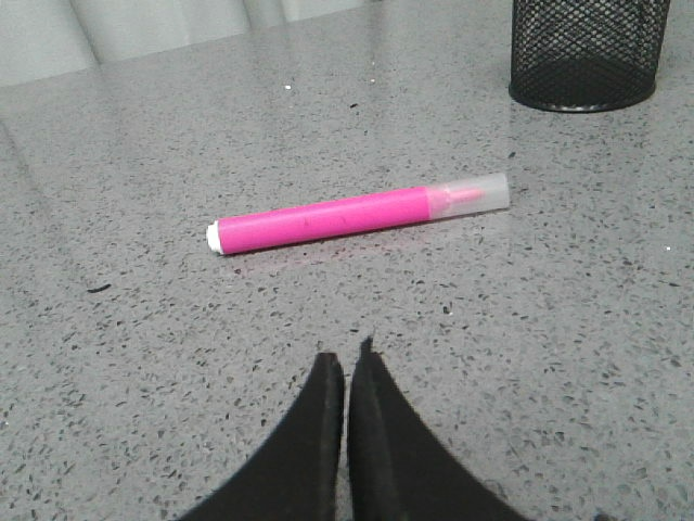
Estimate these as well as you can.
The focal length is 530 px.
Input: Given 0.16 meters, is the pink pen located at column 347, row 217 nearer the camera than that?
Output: no
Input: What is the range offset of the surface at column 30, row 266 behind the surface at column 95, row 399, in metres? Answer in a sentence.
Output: The surface at column 30, row 266 sits deeper in the scene than the surface at column 95, row 399, by 0.075 meters.
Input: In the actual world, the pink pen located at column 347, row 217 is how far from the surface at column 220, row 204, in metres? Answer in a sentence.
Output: The pink pen located at column 347, row 217 and the surface at column 220, row 204 are 0.082 meters apart.
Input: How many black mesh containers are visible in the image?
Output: One
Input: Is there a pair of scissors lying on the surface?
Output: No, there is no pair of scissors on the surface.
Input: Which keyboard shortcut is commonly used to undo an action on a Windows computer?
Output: Ctrl + Z
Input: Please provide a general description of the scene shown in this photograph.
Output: A bright pink marker with a translucent cap lies on a grey speckled surface. The lower part of a black mesh container is visible at the upper right, and a pale surface appears at the upper left. The dark, pointed tips of a gripper extend into view from the bottom edge.
